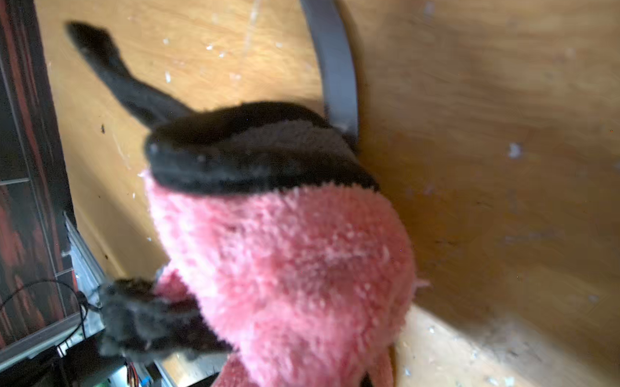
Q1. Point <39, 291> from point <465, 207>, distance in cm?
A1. ~84.3 cm

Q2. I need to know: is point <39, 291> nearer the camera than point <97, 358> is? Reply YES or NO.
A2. NO

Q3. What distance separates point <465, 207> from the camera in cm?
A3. ~8.1 cm

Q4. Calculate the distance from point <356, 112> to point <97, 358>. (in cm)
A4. ~47.2 cm

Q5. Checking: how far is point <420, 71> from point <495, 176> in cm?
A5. ~3.8 cm

